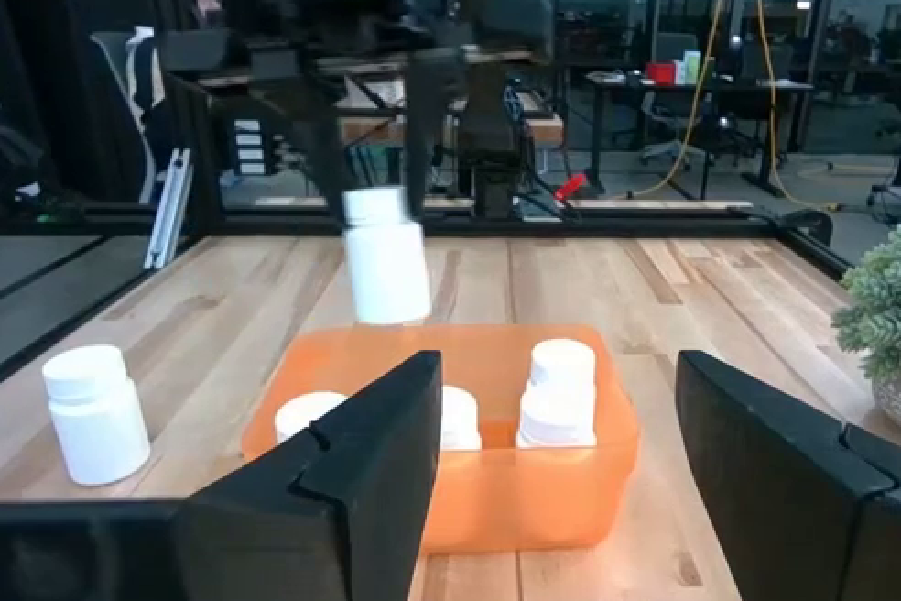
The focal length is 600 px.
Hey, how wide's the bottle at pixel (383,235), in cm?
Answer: 4 centimetres
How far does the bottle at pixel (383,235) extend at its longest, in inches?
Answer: 3 inches
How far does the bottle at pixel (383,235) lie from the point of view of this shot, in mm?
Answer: 297 millimetres
